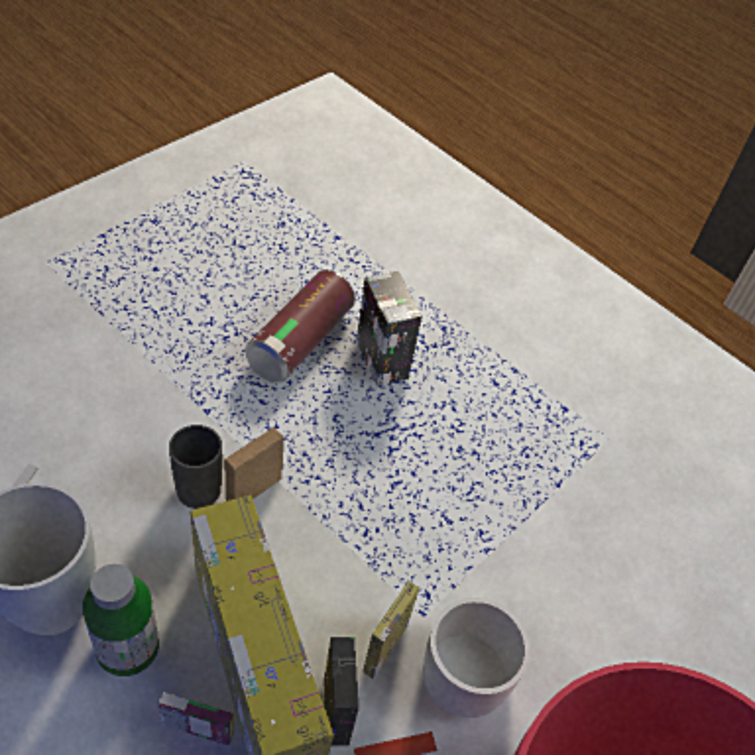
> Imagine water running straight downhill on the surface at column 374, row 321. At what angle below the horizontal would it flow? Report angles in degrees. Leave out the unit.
89
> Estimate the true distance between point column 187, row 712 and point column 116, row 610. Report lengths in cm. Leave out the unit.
9
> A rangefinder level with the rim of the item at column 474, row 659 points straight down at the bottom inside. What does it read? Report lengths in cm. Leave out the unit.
6
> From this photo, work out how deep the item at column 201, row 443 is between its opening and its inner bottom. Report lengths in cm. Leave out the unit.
7
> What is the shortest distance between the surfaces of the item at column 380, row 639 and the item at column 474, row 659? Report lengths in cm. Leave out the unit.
2
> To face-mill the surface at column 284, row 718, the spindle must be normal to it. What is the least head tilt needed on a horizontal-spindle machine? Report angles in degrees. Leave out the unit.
90
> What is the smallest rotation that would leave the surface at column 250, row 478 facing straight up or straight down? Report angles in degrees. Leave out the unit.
90
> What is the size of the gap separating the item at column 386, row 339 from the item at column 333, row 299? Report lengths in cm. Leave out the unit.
2
